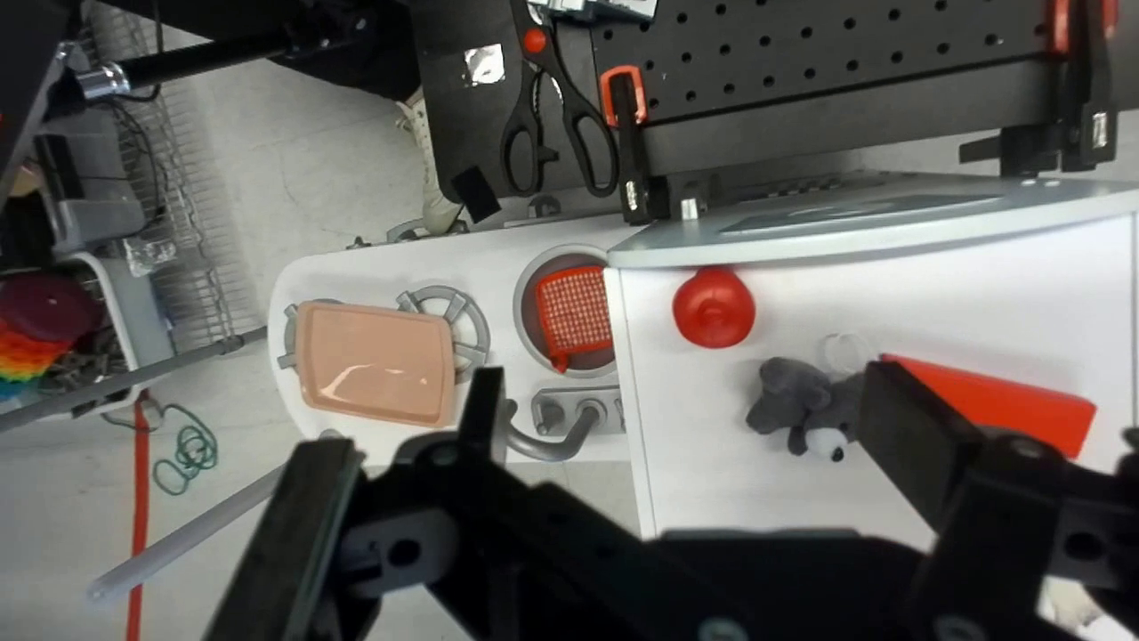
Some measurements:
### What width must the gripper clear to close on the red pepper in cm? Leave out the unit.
3.8

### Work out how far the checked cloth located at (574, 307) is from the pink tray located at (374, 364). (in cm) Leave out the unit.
26.7

